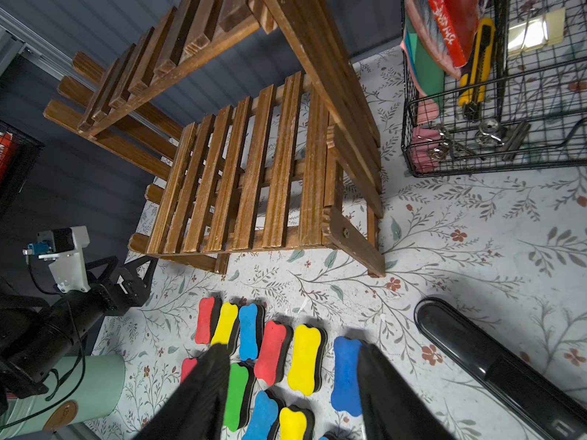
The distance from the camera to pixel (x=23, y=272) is 55.9 cm.
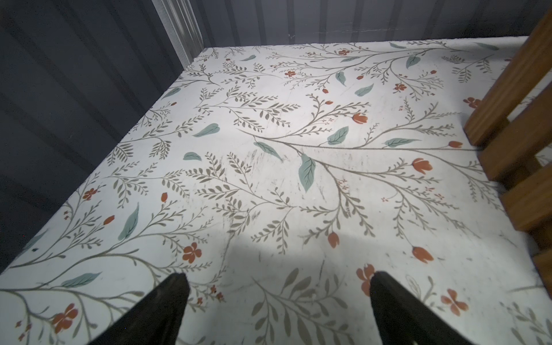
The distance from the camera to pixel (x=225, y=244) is 14.9 cm.
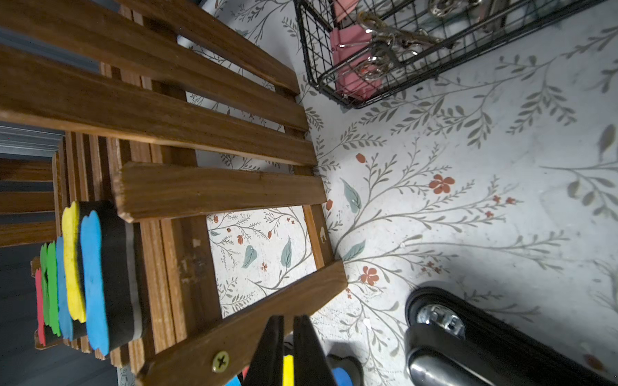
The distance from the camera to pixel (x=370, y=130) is 20.8 cm.
